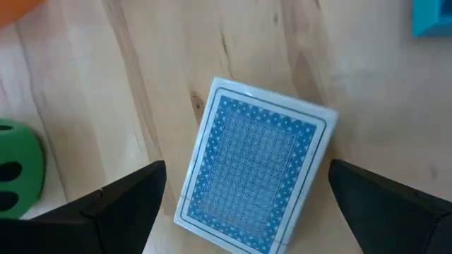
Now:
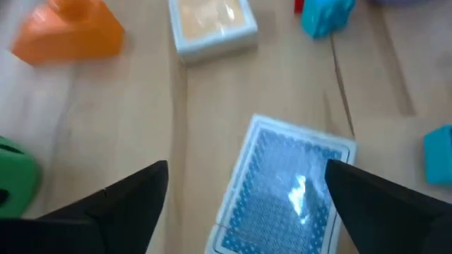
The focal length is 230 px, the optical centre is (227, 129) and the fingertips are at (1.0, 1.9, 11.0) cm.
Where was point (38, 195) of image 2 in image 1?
[48, 161]
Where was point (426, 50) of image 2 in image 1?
out of view
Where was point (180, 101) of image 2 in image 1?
[124, 38]
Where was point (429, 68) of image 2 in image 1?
out of view
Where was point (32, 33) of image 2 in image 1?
out of view
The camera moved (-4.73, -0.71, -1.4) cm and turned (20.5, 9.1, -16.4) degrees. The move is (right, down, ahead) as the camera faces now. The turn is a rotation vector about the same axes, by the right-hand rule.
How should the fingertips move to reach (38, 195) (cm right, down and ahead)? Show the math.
In image 1: (48, 161)
Lens distortion: small
With the camera's turn undone = (48, 161) rotated by (-20.5, -9.1, 16.4) degrees = (-55, 190)
Shift in x = -55 − 38 = -93 px
Pixels from centre = -55 − 227 = -282 px
Depth = (focal length × move right − pixels from centre × move ahead) ÷ shift = (230 × (-4.73) − (-282) × (-1.4)) ÷ (-93) = (-1087.9 − 394.8) ÷ (-93) = -1482.7 ÷ (-93) = 15.9 cm
Right of the camera ≈ -13.3 cm
Down from the camera ≈ 4.6 cm
Offset = (right, down, depth) − fingertips = (-13.3, 4.6, 15.9) − (1.0, 1.9, 11.0) = (-14.3, 2.7, 4.9) cm
Between the fingers? no
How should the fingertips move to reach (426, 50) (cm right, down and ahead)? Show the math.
In image 1: out of view, so can't triangulate
Depth by eye ≈ 16.6 cm
Right of the camera ≈ 14.5 cm
Down from the camera ≈ -5.8 cm
Offset = (right, down, depth) − fingertips = (14.5, -5.8, 16.6) − (1.0, 1.9, 11.0) = (13.5, -7.7, 5.6) cm
Between the fingers? no
